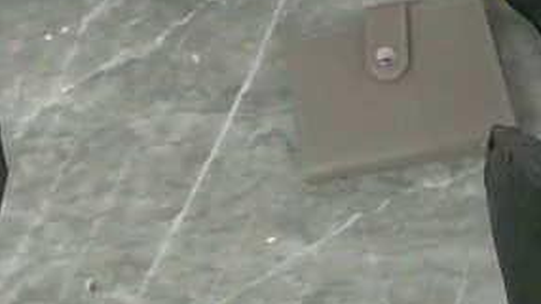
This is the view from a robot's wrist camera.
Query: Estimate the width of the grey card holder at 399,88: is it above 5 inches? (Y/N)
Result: N.
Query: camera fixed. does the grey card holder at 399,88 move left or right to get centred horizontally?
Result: Left.
